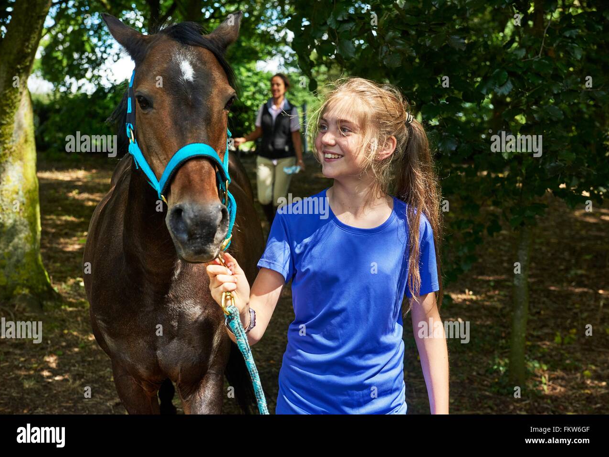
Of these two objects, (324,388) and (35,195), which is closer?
(324,388)

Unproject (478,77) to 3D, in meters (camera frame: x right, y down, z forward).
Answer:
(1.23, -1.06, 4.19)

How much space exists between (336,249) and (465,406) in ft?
10.7

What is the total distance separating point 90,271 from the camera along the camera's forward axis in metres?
3.60

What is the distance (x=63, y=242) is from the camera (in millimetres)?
9046

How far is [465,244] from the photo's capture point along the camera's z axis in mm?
4343

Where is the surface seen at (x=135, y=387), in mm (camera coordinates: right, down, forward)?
(-863, 810, 3035)

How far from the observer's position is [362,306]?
1.97 metres

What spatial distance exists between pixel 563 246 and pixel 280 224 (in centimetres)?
891

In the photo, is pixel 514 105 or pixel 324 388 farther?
pixel 514 105

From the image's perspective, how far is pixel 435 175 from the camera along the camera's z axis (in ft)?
8.47

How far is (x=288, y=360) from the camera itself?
205cm

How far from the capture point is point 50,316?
19.7 ft

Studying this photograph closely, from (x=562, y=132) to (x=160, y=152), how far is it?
8.47 feet

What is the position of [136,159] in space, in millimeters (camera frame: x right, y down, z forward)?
(-660, -270, 2328)

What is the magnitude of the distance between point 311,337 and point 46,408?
336cm

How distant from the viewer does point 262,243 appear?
453 centimetres

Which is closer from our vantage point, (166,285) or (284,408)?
(284,408)

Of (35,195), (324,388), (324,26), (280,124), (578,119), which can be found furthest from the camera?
(280,124)

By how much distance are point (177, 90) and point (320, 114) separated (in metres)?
0.51

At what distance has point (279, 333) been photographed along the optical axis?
625cm

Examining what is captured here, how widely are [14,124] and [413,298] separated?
16.8 ft

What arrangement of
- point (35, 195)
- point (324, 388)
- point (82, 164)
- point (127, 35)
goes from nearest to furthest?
point (324, 388), point (127, 35), point (35, 195), point (82, 164)
